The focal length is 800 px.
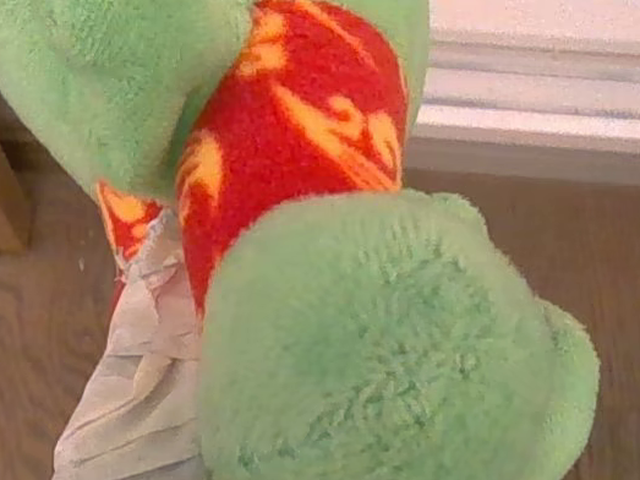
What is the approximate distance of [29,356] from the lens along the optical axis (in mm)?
712

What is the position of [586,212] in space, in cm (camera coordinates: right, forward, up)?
(25.8, 84.2, 2.6)

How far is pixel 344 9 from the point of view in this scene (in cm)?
15.3

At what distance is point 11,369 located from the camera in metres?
0.706

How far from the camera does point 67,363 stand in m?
0.715

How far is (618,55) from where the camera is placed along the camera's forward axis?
82.7 centimetres

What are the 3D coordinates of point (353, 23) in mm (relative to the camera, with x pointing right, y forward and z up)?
(5, 153, 40)

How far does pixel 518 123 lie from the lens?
791 mm

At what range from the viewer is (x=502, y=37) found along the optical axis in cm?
82.0

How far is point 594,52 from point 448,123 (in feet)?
0.537

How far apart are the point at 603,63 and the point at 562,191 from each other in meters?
0.128

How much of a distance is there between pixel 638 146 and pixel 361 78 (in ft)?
2.369

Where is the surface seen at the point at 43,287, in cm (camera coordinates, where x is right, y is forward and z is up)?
(-26.9, 74.2, -4.6)

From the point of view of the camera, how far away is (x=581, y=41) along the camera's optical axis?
82.4 centimetres

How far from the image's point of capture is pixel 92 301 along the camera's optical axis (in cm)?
74.1
